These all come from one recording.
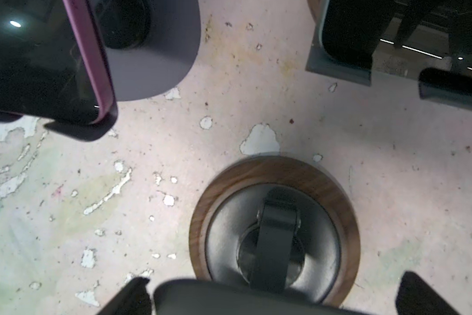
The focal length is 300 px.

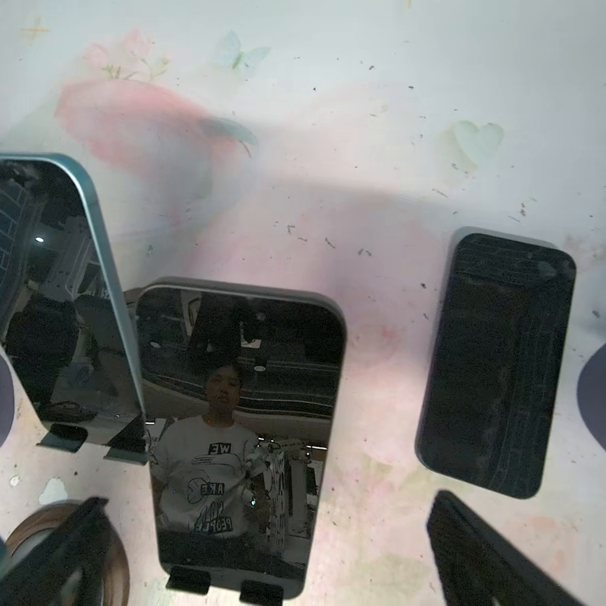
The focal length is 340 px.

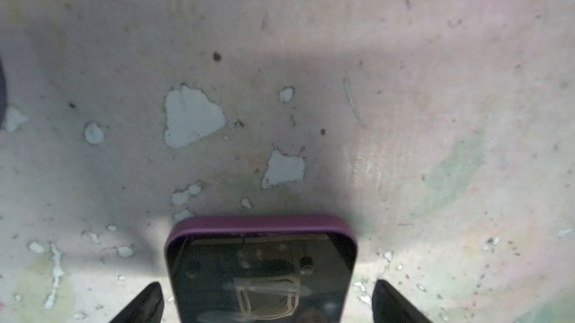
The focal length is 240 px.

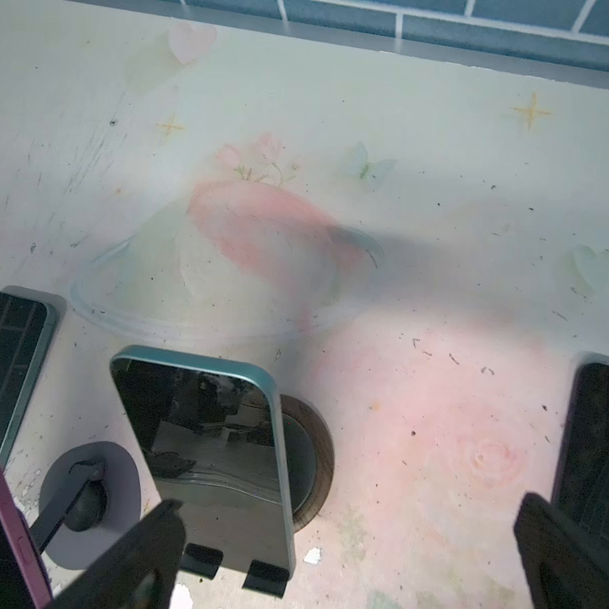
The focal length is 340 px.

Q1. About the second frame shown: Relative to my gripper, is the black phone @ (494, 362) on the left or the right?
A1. right

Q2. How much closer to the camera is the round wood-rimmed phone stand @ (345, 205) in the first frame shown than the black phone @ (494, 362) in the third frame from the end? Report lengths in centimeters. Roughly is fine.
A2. 6 cm

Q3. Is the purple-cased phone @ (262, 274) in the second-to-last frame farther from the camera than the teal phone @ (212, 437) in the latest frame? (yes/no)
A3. no

